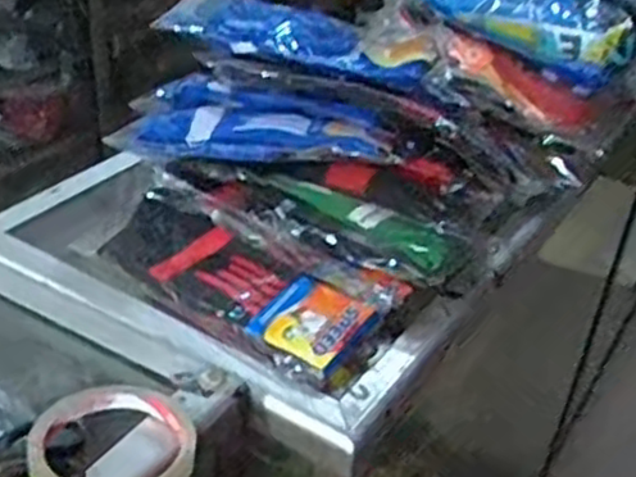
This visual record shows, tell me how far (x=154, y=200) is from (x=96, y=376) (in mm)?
195

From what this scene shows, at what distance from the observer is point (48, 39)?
86.91 inches

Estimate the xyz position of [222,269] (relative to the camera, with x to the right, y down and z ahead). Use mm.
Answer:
(-72, 24, 658)

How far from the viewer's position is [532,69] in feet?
3.102

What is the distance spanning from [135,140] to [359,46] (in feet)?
0.647

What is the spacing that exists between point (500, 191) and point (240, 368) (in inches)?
10.84

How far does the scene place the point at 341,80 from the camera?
706 mm

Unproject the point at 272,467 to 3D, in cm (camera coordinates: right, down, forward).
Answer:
(-3.0, 15.0, 57.5)

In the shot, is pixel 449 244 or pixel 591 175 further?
pixel 591 175

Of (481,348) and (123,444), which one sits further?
(481,348)

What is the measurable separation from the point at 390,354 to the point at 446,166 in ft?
0.578

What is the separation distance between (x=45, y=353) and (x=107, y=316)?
0.158 ft

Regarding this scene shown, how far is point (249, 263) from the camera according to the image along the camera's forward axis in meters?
0.665

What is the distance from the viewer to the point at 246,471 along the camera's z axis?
57.2 cm

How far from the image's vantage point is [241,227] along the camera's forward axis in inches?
27.68

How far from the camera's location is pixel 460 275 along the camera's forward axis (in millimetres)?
685

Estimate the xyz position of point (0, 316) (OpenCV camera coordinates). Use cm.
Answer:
(-22.6, 5.5, 62.1)

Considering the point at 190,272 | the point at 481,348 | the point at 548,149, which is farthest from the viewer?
the point at 481,348

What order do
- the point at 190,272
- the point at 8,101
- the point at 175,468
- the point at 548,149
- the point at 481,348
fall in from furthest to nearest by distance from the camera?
the point at 8,101 > the point at 481,348 > the point at 548,149 > the point at 190,272 > the point at 175,468

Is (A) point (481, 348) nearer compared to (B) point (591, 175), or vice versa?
(B) point (591, 175)

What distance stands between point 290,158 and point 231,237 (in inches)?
3.09

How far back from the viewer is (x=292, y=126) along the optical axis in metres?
0.731

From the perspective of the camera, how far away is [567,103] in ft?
3.173
